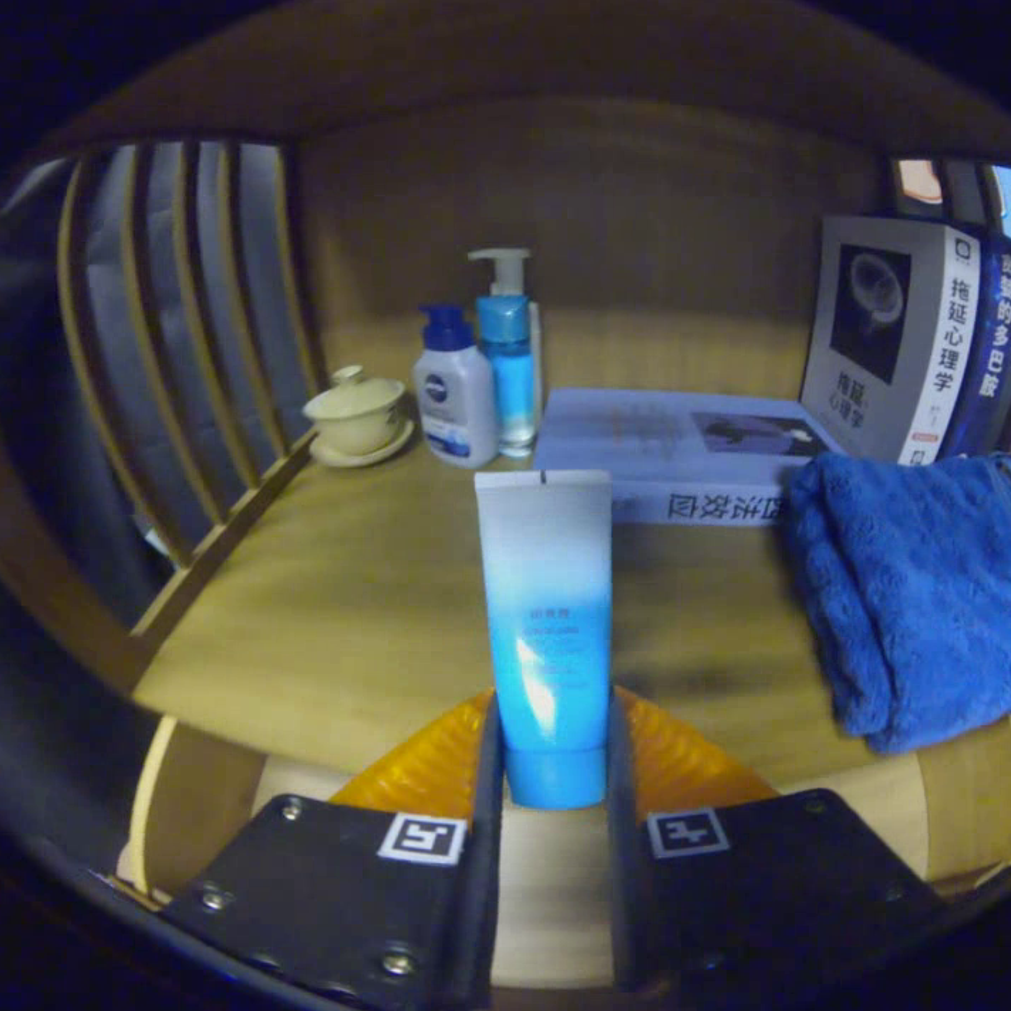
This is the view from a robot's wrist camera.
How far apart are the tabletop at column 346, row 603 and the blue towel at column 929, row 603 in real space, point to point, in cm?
28.7 cm

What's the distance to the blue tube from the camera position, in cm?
11.8 cm

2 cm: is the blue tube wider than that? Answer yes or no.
Yes

